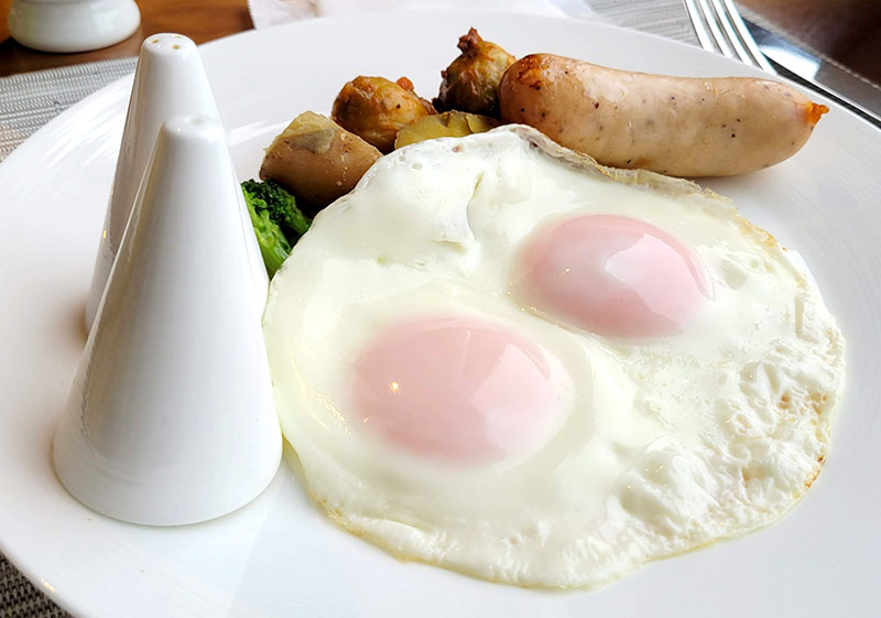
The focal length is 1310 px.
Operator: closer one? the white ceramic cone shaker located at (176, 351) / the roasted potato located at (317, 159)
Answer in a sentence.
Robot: Comparing the white ceramic cone shaker located at (176, 351) with the roasted potato located at (317, 159), the nearer to the camera is the white ceramic cone shaker.
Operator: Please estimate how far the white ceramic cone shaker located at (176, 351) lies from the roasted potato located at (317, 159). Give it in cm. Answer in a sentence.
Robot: The white ceramic cone shaker located at (176, 351) and the roasted potato located at (317, 159) sit about 10.1cm from each other.
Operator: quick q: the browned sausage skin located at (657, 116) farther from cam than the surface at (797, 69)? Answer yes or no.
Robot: No.
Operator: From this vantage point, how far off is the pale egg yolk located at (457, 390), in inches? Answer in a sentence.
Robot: From the lens, the pale egg yolk located at (457, 390) is about 11.5in away.
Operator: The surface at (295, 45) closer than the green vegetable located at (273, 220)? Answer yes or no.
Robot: No.
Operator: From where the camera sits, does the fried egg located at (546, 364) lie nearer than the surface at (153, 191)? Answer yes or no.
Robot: No.
